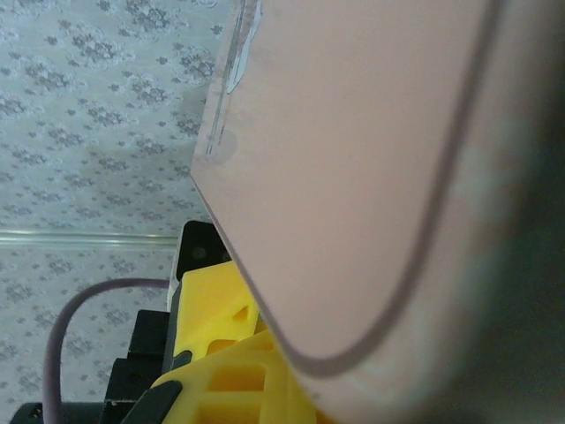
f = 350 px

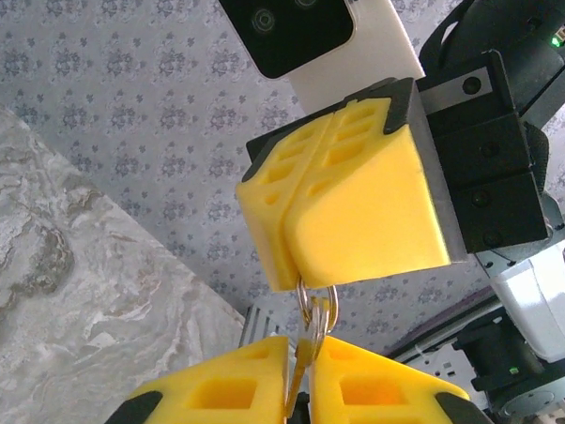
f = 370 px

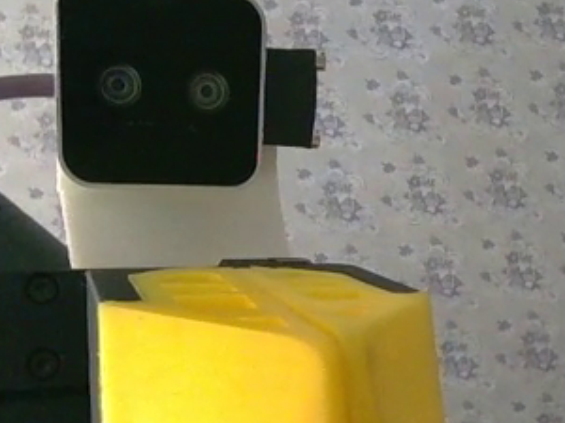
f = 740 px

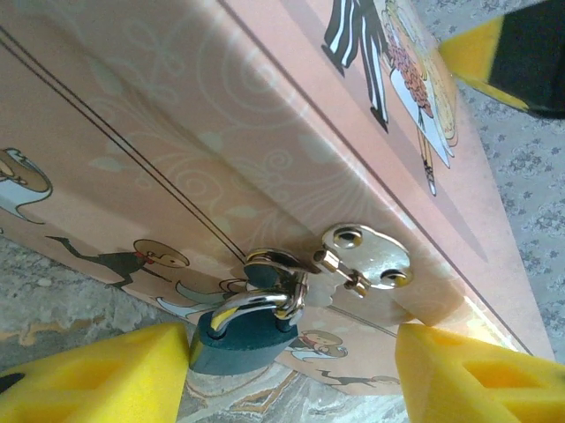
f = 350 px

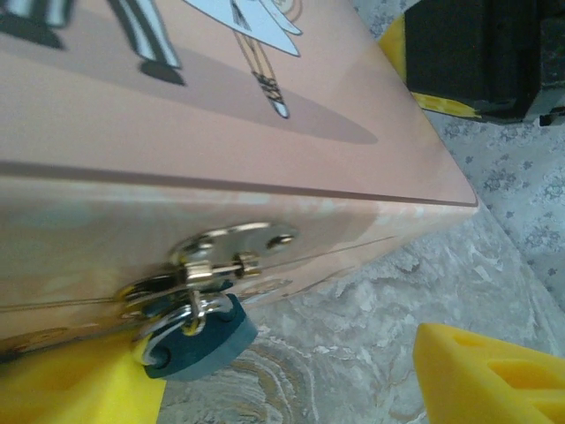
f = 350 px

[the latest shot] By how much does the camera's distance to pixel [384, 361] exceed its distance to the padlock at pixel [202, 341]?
~11.2 centimeters.

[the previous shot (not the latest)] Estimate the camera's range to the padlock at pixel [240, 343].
~8.2 centimeters.

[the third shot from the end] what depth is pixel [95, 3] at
~16.1 centimeters.

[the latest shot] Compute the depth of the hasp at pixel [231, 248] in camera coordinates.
~6.0 centimeters.

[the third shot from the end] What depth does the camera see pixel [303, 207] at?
~75.4 centimeters.

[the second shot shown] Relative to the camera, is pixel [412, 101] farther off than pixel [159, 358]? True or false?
False.

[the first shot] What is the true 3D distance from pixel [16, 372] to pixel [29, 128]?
~45.5 centimeters.

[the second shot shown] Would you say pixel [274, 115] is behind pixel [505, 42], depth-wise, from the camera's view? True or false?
True.

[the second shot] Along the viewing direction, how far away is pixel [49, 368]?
~39.6 centimeters.

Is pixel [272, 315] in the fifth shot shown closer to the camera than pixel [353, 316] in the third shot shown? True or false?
False.

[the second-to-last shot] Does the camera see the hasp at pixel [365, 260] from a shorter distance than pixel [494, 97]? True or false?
True.

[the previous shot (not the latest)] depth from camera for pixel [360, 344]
~11.1 centimeters.

